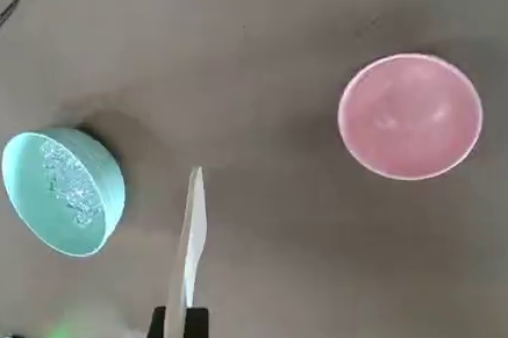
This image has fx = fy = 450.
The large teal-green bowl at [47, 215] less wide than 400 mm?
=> Yes.
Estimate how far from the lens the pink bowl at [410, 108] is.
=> 444 mm.
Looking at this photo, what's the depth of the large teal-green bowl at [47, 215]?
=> 702 mm.
